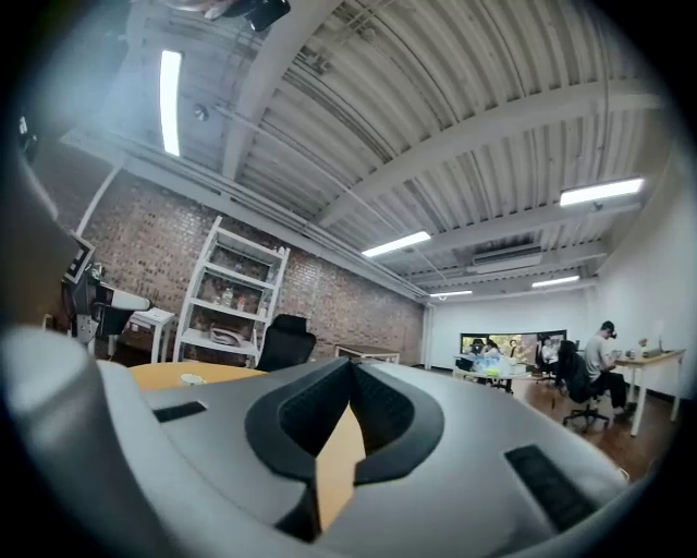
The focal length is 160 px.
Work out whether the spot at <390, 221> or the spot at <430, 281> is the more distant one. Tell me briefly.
That's the spot at <430, 281>.

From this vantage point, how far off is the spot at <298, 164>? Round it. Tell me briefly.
Its depth is about 181 cm.

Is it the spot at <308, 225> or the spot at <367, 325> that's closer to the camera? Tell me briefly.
Pretty sure it's the spot at <308, 225>.

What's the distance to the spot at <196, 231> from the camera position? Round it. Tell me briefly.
The depth is 179 cm.

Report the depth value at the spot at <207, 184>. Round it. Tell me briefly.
Close to 171 cm.

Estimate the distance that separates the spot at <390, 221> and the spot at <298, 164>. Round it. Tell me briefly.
That's roughly 168 cm.

